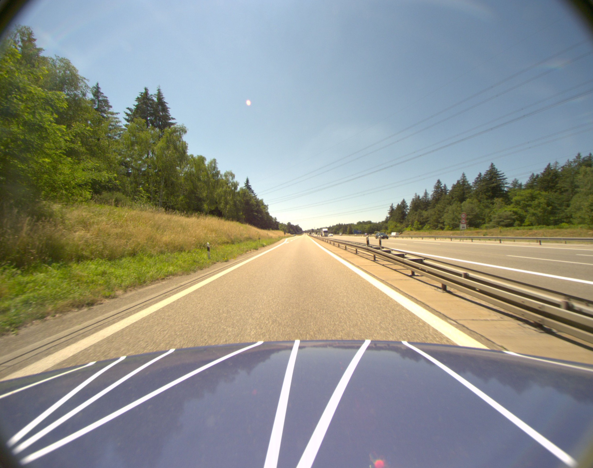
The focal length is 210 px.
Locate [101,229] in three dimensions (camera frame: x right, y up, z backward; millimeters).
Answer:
(-7592, 274, -8071)

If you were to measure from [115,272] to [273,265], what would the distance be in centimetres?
632

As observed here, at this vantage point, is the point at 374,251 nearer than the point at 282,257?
Yes

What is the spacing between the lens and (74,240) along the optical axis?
6390 millimetres

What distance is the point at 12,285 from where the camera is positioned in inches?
184

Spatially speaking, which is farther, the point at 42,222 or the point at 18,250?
the point at 42,222

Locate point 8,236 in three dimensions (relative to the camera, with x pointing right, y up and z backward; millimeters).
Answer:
(-7634, -14, -5492)

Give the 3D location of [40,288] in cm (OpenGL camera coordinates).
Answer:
(-591, -119, -479)

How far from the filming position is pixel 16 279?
15.6ft

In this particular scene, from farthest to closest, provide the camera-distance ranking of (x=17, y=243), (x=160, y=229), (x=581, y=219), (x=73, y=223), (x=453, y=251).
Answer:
1. (x=581, y=219)
2. (x=453, y=251)
3. (x=160, y=229)
4. (x=73, y=223)
5. (x=17, y=243)

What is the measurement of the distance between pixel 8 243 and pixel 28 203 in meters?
4.20

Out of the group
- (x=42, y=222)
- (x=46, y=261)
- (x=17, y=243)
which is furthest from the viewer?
(x=42, y=222)

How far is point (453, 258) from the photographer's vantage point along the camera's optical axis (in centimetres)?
1256

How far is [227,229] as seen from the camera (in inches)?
866

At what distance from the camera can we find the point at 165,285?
692 cm

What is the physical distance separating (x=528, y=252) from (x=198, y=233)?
22.8m

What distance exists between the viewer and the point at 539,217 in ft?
202

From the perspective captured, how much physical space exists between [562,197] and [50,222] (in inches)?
5155

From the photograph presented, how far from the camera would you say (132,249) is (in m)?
8.19

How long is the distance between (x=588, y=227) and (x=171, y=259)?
73.0 m

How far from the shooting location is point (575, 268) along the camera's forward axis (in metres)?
8.46

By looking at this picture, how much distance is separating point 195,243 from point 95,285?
780 cm

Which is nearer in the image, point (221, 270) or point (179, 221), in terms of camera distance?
point (221, 270)
